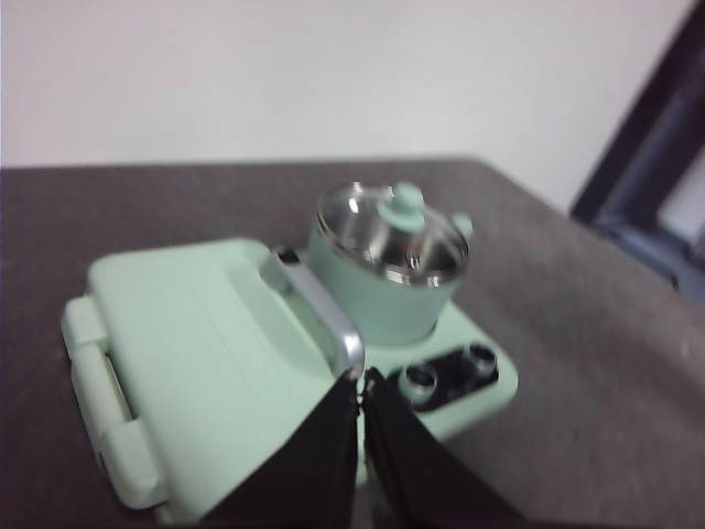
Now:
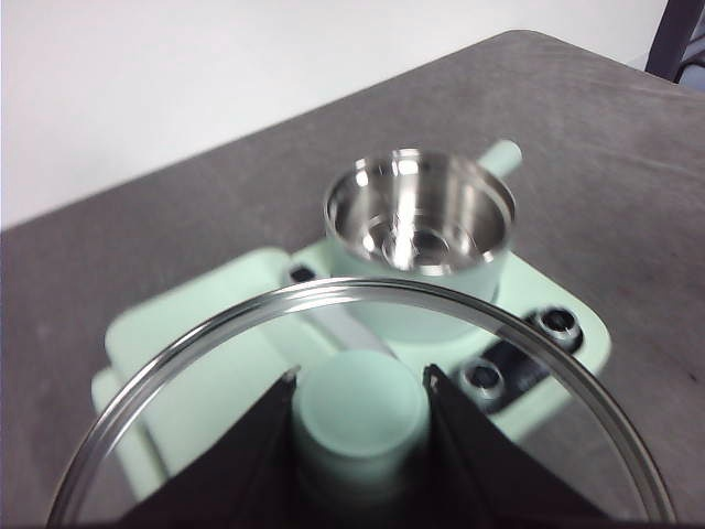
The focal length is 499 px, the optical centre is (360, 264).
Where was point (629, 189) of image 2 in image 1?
[543, 289]
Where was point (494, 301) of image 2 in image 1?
[431, 333]
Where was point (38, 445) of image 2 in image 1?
out of view
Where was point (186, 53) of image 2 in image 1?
[209, 75]
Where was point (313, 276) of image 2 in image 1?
[298, 260]
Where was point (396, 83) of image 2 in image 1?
[369, 162]
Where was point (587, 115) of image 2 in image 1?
[518, 229]
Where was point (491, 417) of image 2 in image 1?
[418, 414]
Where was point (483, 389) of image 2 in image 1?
[418, 385]
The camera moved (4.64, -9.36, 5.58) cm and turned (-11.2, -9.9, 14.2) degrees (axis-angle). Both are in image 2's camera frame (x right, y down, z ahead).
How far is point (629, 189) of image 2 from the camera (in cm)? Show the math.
Same point in image 1: (543, 289)
Lens distortion: small
With the camera's turn undone = (543, 289) rotated by (11.2, 9.9, -14.2) degrees = (641, 127)
Parallax in y = 127 - 189 = -62 px
Pixels from centre = 127 - 264 = -137 px
Depth = (focal length × move down - pixels from centre × move ahead) / parallax = (499 × (-9.36) - (-137) × 5.58) / (-62) = (-4670.64 - (-764.46)) / (-62) = -3906.18 / (-62) = 63.0 cm
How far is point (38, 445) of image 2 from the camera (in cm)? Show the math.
Same point in image 1: out of view, so can't triangulate
Depth ≈ 41.8 cm
